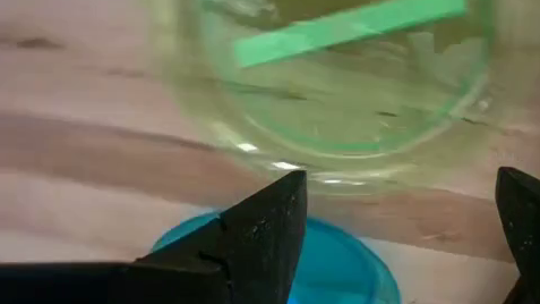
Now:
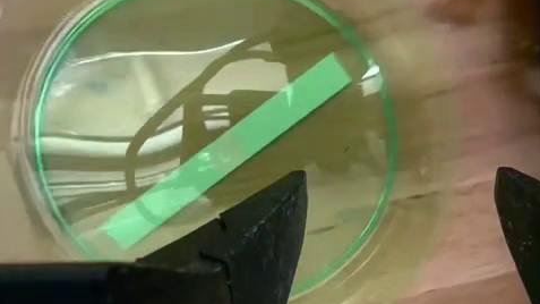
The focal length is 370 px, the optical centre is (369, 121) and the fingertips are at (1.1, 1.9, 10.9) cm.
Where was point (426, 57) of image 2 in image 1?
[534, 16]
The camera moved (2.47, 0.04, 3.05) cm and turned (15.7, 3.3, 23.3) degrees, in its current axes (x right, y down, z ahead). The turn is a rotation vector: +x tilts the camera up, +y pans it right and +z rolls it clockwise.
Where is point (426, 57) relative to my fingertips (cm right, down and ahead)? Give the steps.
Match in image 1: (534, 16)
Lens distortion: small
Corrected for the turn = (534, 16) rotated by (-15.7, -3.3, -23.3) degrees = (470, 71)
Shift in x = 470 - 426 = 44 px
Pixels from centre = 470 - 369 = 101 px
Depth = (focal length · move right - pixels from centre · move ahead) / shift = (370 · 2.47 - 101 · 3.05) / 44 = (913.9 - 308.05) / 44 = 605.85 / 44 = 13.8 cm
Right of the camera = (x - centre x) · depth / focal length = (426 - 369) · 13.8 / 370 = 2.1 cm
Down from the camera = (y - centre y) · depth / focal length = (57 - 121) · 13.8 / 370 = -2.4 cm
Offset = (right, down, depth) - fingertips = (2.1, -2.4, 13.8) - (1.1, 1.9, 10.9) = (1.0, -4.3, 2.9) cm
Between the fingers? no
